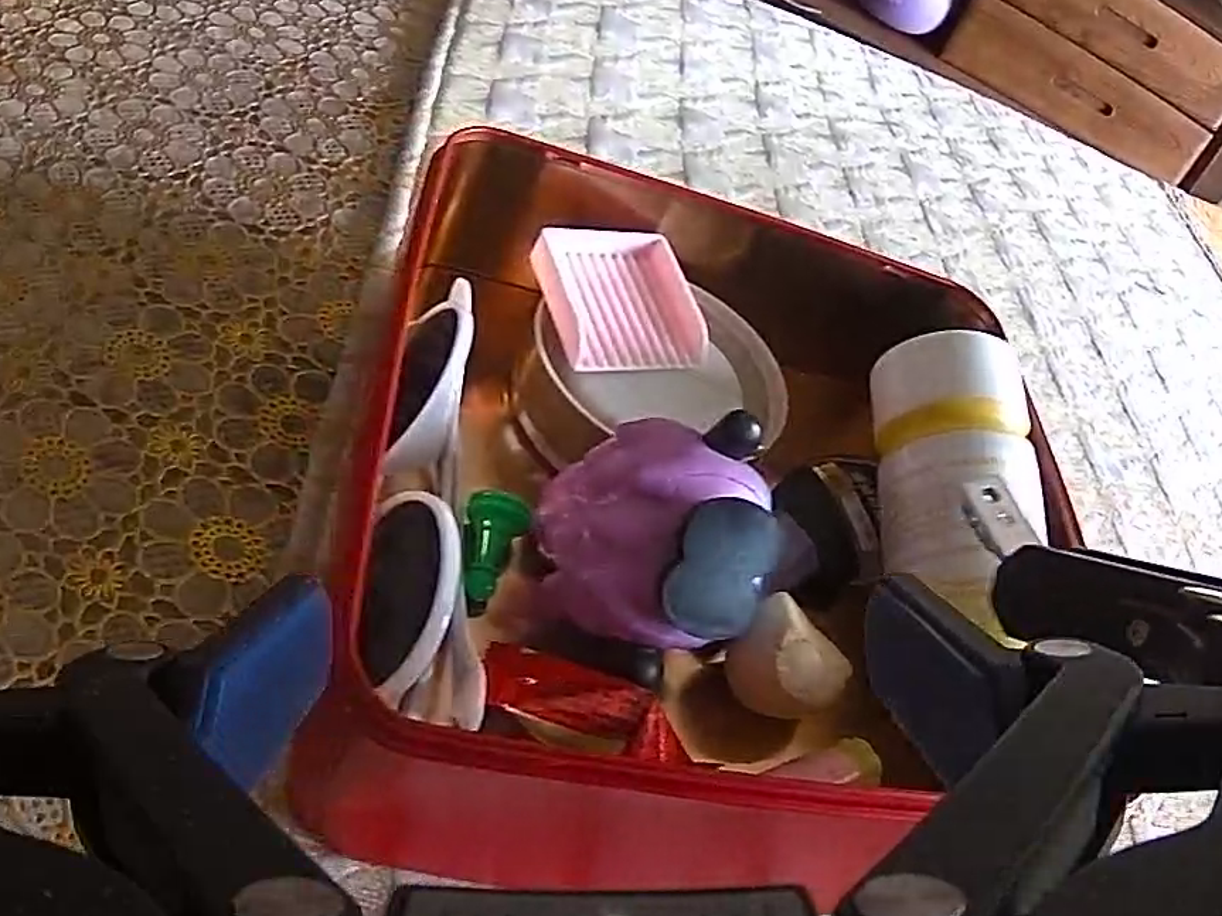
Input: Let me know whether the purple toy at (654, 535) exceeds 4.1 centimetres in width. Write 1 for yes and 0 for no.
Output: 1
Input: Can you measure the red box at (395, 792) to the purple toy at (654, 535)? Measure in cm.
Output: 7.8
